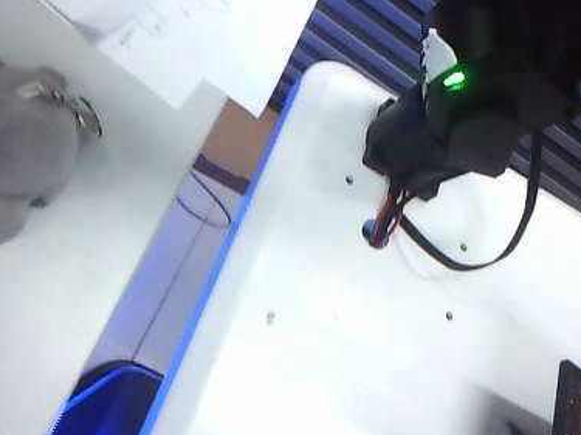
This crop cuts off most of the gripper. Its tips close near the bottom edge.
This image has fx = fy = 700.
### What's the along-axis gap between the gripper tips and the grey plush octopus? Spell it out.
twenty centimetres

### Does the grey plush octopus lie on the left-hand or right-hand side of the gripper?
left

